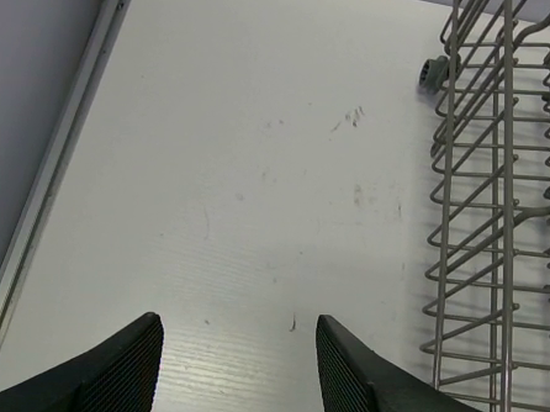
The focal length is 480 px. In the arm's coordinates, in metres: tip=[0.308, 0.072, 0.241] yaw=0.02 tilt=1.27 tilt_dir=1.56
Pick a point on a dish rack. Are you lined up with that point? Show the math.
Dish rack: pixel (488, 341)
Spot straight below the gripper: (227, 406)
Error right in the picture ≈ 0.212 m
Error up in the picture ≈ 0.054 m
Picture right, in the arm's axes = (cos(yaw), sin(yaw)) = (cos(0.02), sin(0.02)) = (1.000, 0.020)
Picture up, in the arm's axes = (-sin(yaw), cos(yaw)) = (-0.020, 1.000)
Move = error right × picture right + error up × picture up = 0.212 × (1.000, 0.020) + 0.054 × (-0.020, 1.000) = (0.211, 0.058) m
New position = tip + move = (0.308, 0.072) + (0.211, 0.058) = (0.519, 0.130) m
Length of the move = √(0.211² + 0.058²) = 0.219 m
Lined up (within 0.02 m)? 0.219 ≥ 0.02, so no
